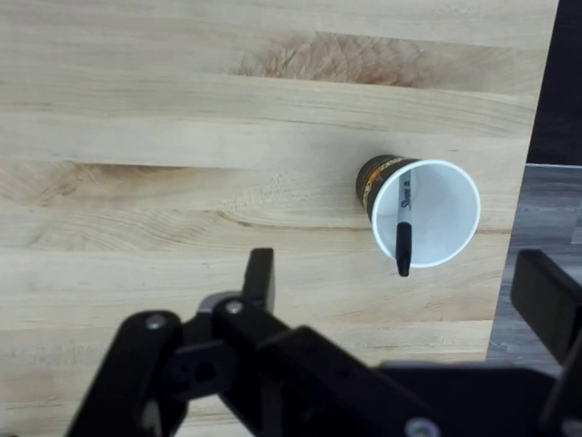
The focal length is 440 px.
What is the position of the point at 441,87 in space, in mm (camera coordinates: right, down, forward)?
(145, -126, 422)

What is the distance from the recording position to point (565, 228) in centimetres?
146.8

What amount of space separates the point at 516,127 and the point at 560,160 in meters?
1.145

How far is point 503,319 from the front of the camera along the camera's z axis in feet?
5.145

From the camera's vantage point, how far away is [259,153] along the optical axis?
16.66 inches

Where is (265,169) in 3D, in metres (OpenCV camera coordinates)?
(-0.024, -0.047, 0.428)

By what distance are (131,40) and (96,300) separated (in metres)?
0.247

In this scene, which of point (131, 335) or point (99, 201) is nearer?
point (131, 335)

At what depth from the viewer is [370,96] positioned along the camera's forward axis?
0.418m

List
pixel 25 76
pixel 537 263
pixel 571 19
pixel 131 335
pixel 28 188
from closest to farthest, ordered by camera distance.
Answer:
pixel 131 335 → pixel 537 263 → pixel 25 76 → pixel 28 188 → pixel 571 19

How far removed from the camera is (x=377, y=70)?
0.412 m

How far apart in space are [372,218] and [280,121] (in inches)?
5.39

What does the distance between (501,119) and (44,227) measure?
45.2cm

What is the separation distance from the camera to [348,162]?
43.5 cm

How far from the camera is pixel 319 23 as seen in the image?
39.4cm

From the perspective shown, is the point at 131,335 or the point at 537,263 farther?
the point at 537,263

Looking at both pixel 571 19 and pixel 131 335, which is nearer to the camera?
pixel 131 335

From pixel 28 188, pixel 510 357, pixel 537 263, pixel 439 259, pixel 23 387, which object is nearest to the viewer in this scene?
pixel 537 263

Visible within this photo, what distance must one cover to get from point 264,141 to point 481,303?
12.11 inches

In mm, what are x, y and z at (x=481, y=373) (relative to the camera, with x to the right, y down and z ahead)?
(40, 33, 92)

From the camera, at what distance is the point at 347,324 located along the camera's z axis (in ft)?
1.604

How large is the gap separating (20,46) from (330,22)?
260mm

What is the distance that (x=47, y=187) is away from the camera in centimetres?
41.2
